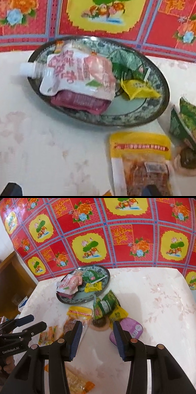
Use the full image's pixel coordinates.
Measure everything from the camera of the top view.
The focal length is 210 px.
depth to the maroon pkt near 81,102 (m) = 0.200
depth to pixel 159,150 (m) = 0.197
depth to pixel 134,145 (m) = 0.194
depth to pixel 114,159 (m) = 0.182
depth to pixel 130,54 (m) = 0.255
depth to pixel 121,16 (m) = 0.304
